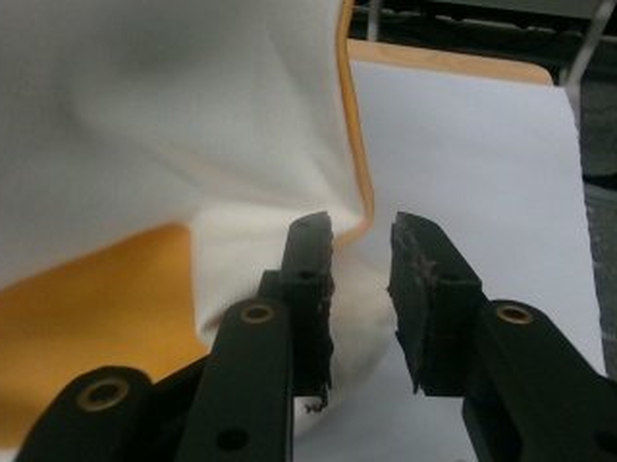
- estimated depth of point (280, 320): 7 cm
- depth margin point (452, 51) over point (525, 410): 169 cm
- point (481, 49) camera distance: 172 cm
